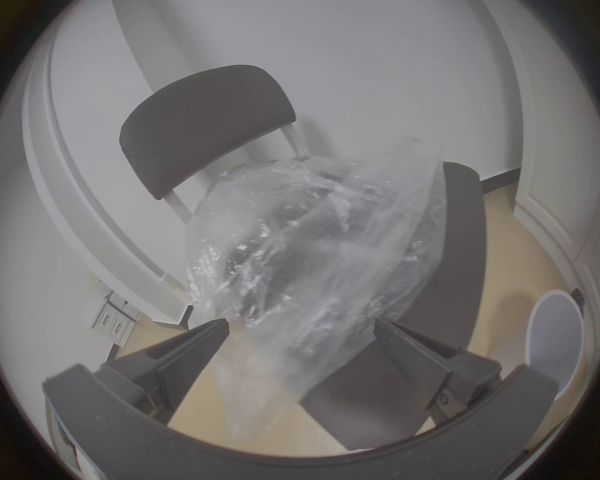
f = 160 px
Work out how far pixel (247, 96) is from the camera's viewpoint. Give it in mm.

272

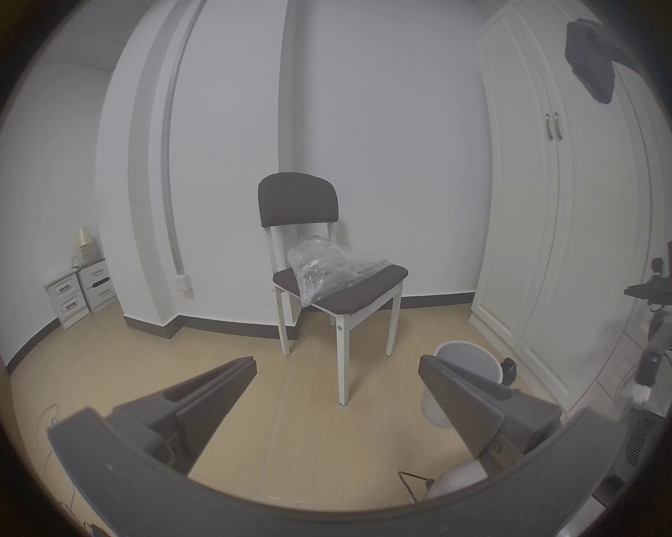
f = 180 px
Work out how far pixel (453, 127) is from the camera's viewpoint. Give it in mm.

781

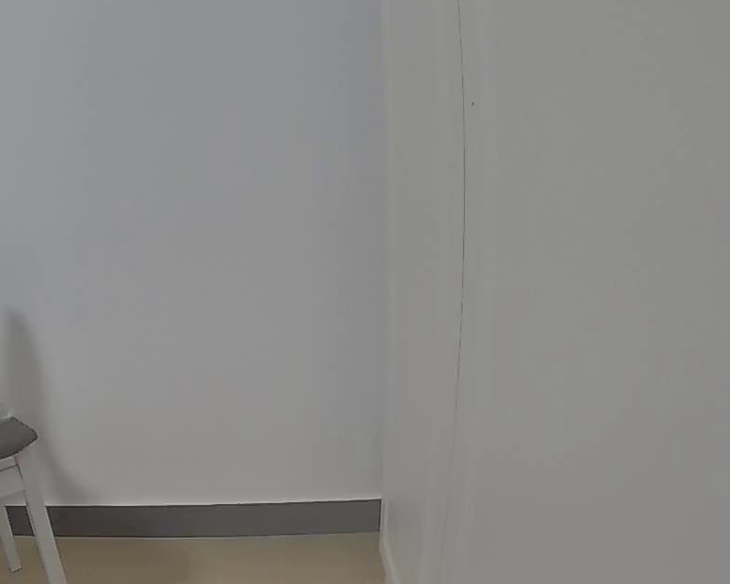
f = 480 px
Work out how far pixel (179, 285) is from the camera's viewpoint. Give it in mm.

990

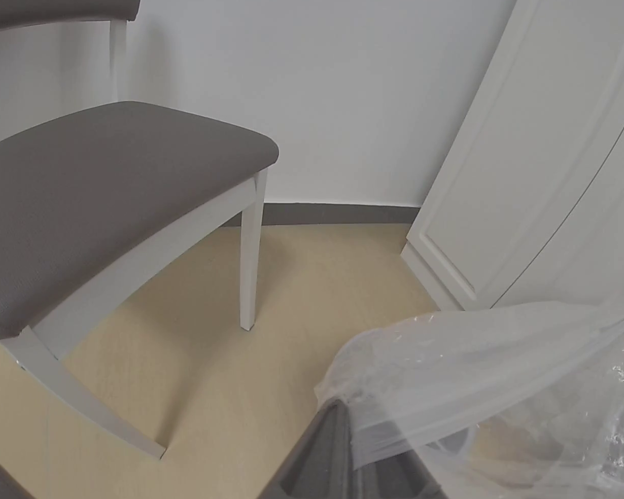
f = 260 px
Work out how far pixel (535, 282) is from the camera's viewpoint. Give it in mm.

474

